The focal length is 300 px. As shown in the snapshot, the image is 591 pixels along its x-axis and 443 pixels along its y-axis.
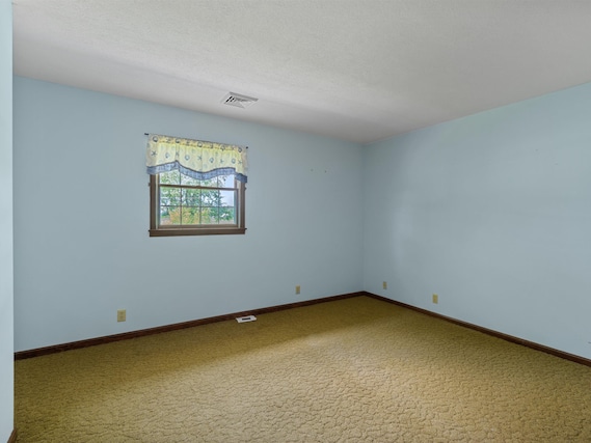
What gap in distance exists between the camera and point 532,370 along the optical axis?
246cm

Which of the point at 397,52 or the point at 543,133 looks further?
the point at 543,133

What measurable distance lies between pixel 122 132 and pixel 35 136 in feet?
2.23

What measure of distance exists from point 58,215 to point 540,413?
4.22 meters

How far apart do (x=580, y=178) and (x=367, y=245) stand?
2.84 metres

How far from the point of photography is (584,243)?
2.57m

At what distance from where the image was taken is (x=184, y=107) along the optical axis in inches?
135

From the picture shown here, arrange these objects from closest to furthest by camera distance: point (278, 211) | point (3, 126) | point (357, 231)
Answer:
point (3, 126), point (278, 211), point (357, 231)

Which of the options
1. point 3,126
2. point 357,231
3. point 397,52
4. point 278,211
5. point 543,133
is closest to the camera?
point 3,126

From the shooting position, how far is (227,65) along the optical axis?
7.92 feet

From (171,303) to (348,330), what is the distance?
6.74 ft

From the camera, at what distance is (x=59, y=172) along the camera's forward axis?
289cm

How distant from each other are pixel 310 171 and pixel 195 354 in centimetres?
281

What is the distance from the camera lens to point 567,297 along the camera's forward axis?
267cm

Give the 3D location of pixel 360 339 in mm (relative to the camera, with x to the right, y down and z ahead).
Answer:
(719, 1289, 3191)

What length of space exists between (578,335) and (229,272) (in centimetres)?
365

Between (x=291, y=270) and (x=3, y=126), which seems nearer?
(x=3, y=126)

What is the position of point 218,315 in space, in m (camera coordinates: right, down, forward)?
(-0.94, 1.17, 3.71)

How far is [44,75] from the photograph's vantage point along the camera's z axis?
2690mm

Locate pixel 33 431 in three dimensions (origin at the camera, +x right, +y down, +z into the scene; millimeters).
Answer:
(-1567, 1262, 1853)

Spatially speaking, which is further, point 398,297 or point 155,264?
point 398,297

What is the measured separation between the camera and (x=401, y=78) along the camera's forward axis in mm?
2527

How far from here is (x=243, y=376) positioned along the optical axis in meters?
2.47
